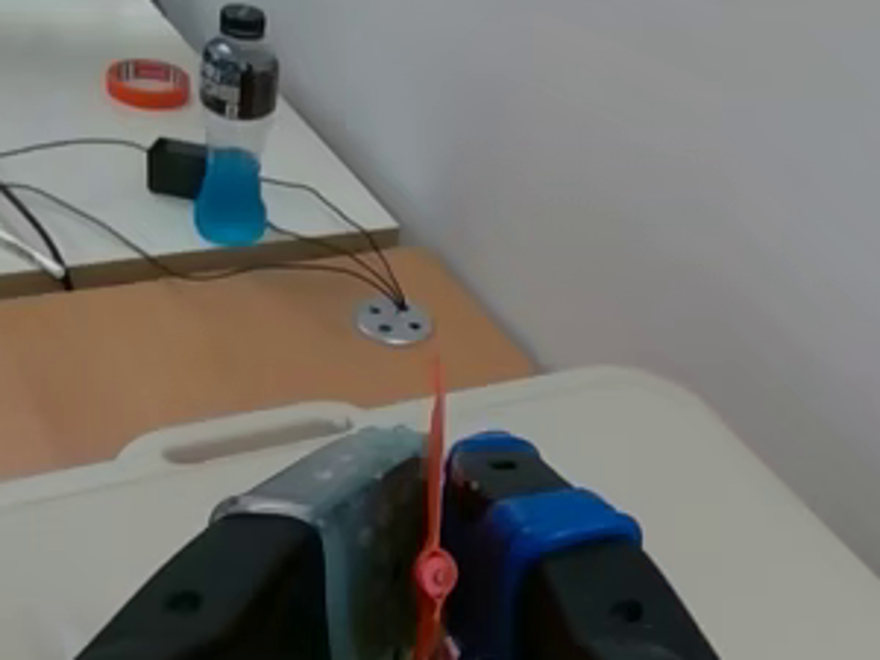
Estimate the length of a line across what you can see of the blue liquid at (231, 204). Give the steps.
Real size ≈ 9.1 cm
Endpoints: (231, 151), (231, 244)
Size in pixels = 244 − 151 = 93 px
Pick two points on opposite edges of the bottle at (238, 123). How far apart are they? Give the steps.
Real size ≈ 22.8 cm
Endpoints: (235, 245), (241, 7)
Size in pixels = √((241 − 235)² + (245 − 7)²) = 238 px
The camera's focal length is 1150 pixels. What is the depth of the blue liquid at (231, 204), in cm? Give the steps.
Depth = focal length × real size / size in pixels = 1150 × 9.1 / 93 = 112.5 cm
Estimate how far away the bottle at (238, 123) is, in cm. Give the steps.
Depth = focal length × real size / size in pixels = 1150 × 22.8 / 238 = 110.2 cm
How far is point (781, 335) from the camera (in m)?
0.840
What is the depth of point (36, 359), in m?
0.945
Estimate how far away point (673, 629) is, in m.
0.088
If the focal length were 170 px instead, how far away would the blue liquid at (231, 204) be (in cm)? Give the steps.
Depth = focal length × real size / size in pixels = 170 × 9.1 / 93 = 16.6 cm
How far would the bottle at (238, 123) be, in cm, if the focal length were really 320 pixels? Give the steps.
Depth = focal length × real size / size in pixels = 320 × 22.8 / 238 = 30.7 cm
